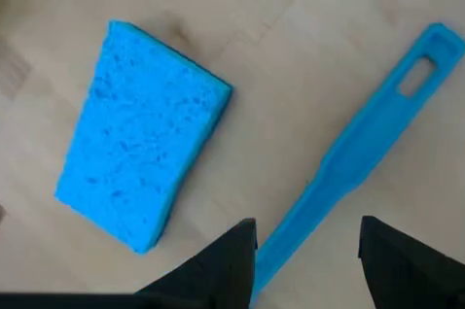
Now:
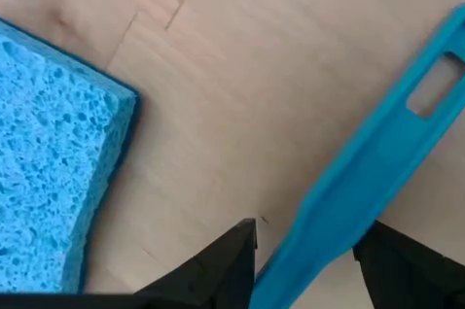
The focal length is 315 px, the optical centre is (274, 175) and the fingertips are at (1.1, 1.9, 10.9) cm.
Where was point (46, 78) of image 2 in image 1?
[175, 73]
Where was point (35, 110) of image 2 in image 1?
[163, 94]
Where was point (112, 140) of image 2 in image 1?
[212, 118]
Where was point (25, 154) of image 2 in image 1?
[148, 124]
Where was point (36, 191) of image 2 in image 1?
[151, 151]
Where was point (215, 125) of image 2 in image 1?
[280, 112]
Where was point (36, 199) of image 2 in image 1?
[149, 157]
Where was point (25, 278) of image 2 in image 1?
[131, 215]
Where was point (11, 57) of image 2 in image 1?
[153, 58]
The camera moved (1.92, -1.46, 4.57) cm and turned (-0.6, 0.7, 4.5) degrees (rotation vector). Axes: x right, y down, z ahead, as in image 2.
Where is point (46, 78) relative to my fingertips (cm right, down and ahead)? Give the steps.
Same point in image 1: (175, 73)
Lens distortion: small
Without the rotation = (175, 73) rotated by (0.6, -0.7, -4.5) degrees = (163, 77)
Disparity in x = 163 - 46 = 117 px
Pixels from centre = 163 - 274 = -111 px
Depth = (focal length * move right - pixels from centre * move ahead) / disparity = (315 * 1.92 - (-111) * 4.57) / 117 = (604.8 - (-507.27)) / 117 = 1112.07 / 117 = 9.5 cm
Right of the camera ≈ -7.0 cm
Down from the camera ≈ -3.0 cm
From the fingertips = (right, down, depth) - fingertips = (-7.0, -3.0, 9.5) - (1.1, 1.9, 10.9) = (-8.1, -4.9, -1.4) cm
Between the fingers? no
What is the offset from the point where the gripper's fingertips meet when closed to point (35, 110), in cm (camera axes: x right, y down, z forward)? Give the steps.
Same point in image 1: (163, 94)
Lens distortion: small
Without the rotation = (163, 94) rotated by (0.6, -0.7, -4.5) degrees = (152, 99)
Disparity in x = 152 - 35 = 117 px
Pixels from centre = 152 - 274 = -122 px
Depth = (focal length * move right - pixels from centre * move ahead) / disparity = (315 * 1.92 - (-122) * 4.57) / 117 = (604.8 - (-557.54)) / 117 = 1162.34 / 117 = 9.9 cm
Right of the camera ≈ -7.7 cm
Down from the camera ≈ -2.1 cm
From the fingertips = (right, down, depth) - fingertips = (-7.7, -2.1, 9.9) - (1.1, 1.9, 10.9) = (-8.8, -4.0, -1.0) cm
Between the fingers? no
